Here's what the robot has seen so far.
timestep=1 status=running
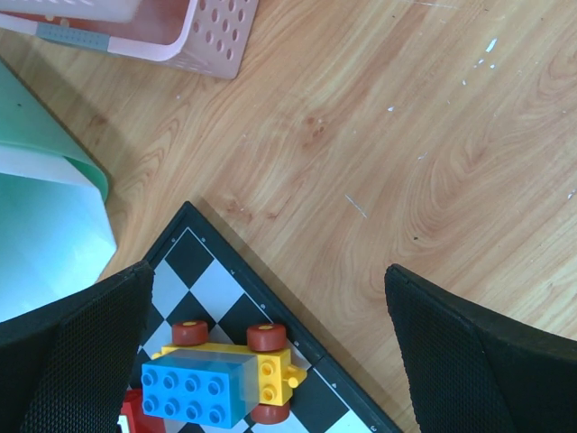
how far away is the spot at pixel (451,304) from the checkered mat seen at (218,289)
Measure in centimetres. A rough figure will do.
22 centimeters
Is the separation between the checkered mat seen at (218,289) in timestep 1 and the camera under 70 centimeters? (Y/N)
Y
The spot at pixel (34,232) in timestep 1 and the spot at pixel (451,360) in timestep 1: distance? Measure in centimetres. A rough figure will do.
42 centimeters
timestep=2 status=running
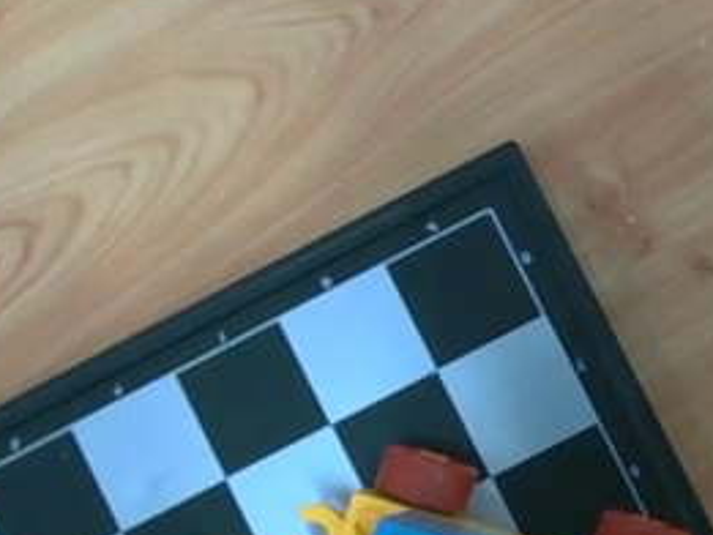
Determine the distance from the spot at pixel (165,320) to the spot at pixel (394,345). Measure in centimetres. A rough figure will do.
7 centimeters
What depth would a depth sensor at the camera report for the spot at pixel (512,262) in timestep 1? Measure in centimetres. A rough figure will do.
24 centimeters
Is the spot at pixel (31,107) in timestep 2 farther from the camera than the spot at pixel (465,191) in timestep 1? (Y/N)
Y
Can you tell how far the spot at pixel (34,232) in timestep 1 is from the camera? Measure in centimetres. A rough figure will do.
39 centimeters
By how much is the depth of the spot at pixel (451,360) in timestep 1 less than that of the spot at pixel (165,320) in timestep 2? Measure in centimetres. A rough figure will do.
28 centimeters
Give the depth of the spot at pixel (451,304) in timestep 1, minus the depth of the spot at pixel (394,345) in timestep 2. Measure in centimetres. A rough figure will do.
-25 centimeters
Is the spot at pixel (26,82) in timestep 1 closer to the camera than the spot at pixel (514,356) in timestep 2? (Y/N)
N
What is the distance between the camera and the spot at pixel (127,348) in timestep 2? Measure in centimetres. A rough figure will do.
37 centimeters
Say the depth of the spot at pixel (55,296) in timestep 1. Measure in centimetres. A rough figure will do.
38 centimeters
